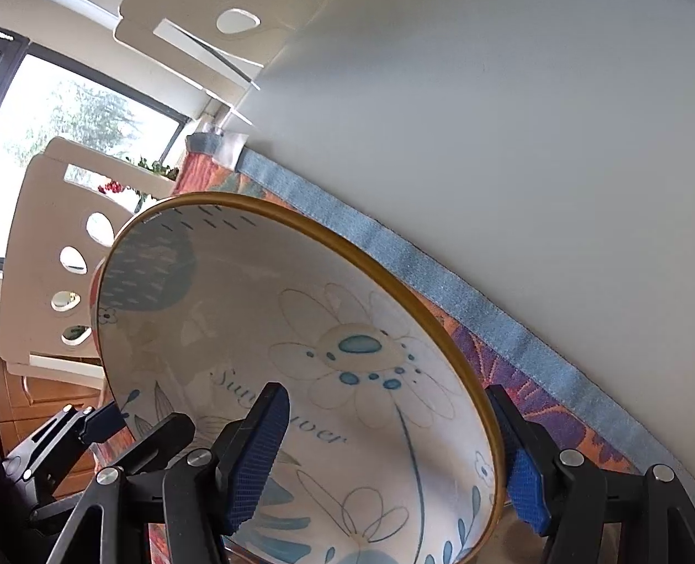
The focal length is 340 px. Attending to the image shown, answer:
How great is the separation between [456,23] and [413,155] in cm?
15.0

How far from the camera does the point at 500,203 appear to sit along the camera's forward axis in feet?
0.67

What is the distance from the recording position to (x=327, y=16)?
0.989ft

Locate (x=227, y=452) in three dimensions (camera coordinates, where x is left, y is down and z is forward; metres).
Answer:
(0.031, 0.042, 0.075)

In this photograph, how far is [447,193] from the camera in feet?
0.72

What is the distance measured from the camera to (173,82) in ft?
3.94

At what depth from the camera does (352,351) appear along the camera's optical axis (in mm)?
128

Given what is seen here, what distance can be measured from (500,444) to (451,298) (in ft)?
0.44

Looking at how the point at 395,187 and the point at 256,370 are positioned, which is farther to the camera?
the point at 395,187

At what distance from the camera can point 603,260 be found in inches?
6.66

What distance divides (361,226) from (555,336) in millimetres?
151

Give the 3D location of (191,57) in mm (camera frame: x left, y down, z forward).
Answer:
(220, -309, 355)

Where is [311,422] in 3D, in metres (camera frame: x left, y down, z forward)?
(0.018, 0.065, 0.148)

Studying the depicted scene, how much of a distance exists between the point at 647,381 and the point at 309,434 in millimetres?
208

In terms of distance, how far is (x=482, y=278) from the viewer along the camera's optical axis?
0.667 ft

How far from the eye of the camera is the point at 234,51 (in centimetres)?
38.2

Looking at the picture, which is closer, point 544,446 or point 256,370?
point 544,446

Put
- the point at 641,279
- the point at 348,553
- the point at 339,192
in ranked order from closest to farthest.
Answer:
the point at 348,553 → the point at 641,279 → the point at 339,192

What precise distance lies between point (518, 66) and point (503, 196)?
0.391 ft

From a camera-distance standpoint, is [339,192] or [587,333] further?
[339,192]

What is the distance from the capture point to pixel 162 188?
451mm

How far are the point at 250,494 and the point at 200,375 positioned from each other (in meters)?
0.10

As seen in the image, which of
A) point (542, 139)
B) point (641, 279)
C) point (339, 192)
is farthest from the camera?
point (339, 192)
